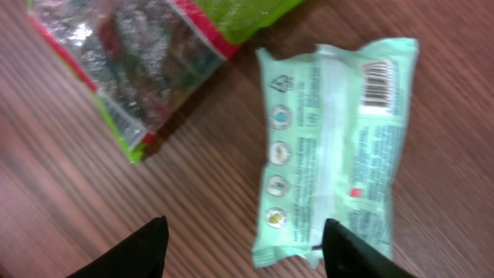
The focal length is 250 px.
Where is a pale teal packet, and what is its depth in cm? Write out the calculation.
Pixel: (338, 89)
Endpoints: (268, 151), (400, 154)
Size in the image = √((400 - 268)² + (154 - 151)²) = 132 px
Actual size ≈ 6.8 cm
Distance from the camera = focal length × actual size / size in the image = 250 × 6.8 / 132 = 12.9 cm
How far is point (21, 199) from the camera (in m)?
0.190
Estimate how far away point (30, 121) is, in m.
0.182
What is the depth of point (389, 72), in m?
0.125
